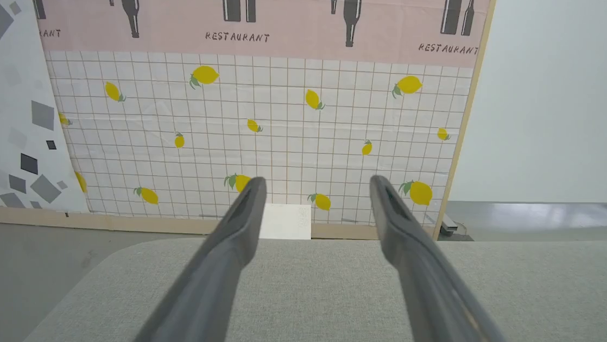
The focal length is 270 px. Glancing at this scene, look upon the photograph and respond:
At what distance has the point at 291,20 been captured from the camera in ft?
2.320

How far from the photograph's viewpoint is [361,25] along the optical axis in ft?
2.336

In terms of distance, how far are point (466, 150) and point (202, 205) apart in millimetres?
1038

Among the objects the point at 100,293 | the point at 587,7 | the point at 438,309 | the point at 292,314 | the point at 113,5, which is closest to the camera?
the point at 438,309

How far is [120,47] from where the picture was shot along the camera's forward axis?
73.6 centimetres

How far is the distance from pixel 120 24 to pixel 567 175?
174.0 centimetres

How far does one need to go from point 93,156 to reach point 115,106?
0.692 ft

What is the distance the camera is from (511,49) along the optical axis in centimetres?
89.7

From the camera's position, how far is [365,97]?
78.7 centimetres

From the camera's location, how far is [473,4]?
69.0 cm

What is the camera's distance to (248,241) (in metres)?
0.086

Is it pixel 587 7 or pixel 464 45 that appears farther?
pixel 587 7

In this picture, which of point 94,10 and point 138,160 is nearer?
point 94,10

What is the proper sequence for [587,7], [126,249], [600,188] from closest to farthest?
[126,249]
[587,7]
[600,188]

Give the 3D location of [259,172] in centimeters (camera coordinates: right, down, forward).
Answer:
(-14.6, 0.4, 88.7)

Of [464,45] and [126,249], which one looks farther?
[464,45]

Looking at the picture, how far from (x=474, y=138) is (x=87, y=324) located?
1209 millimetres

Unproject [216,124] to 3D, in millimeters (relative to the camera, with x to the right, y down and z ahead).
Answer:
(-269, -146, 824)

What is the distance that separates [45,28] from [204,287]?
105.3 centimetres

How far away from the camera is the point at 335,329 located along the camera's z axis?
0.874ft

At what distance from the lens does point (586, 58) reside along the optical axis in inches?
35.50

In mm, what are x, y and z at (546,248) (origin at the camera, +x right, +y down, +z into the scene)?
(388, 125, 406)

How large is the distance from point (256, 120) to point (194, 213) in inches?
16.68
